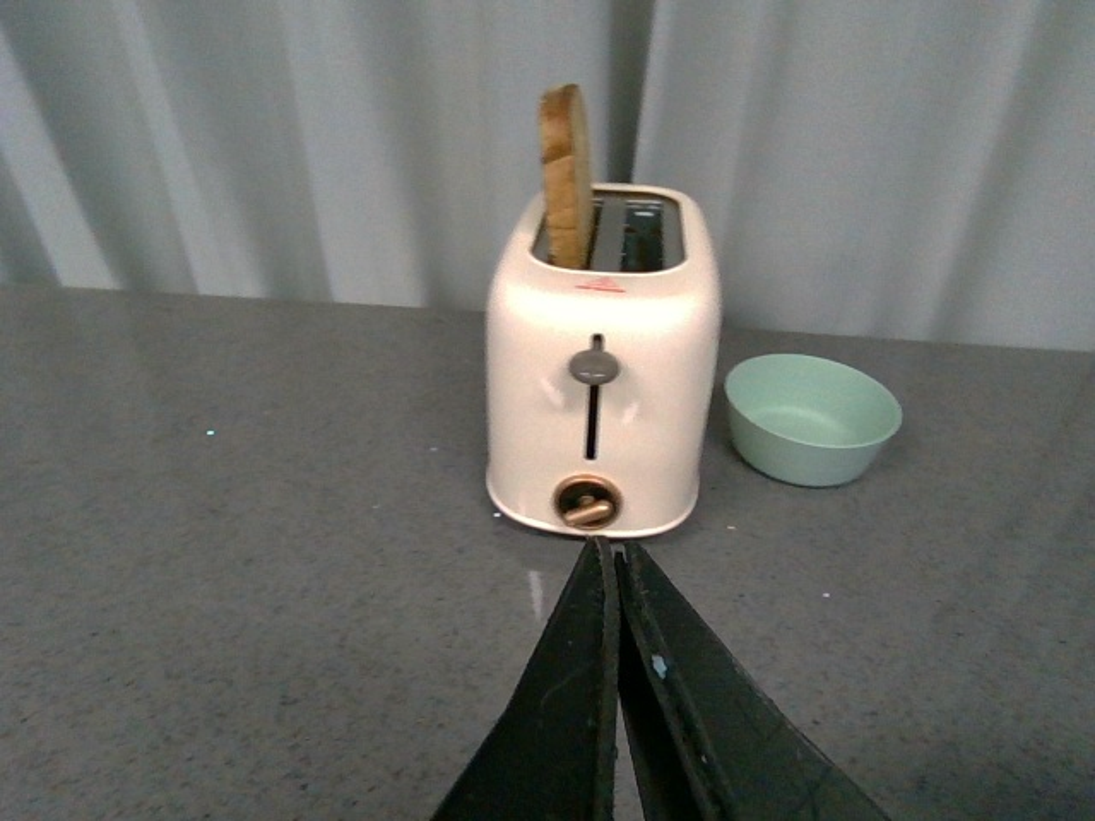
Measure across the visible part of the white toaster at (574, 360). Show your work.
True span ≈ 12.1 cm
Opposite edges: (486, 360), (714, 360)
Span in the image = 714 - 486 = 228 px
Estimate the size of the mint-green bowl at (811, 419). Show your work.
True span ≈ 11.4 cm
Opposite edges: (729, 420), (900, 420)
Span in the image = 900 - 729 = 171 px
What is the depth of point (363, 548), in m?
0.416
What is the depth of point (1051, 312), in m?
0.639
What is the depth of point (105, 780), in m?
0.295
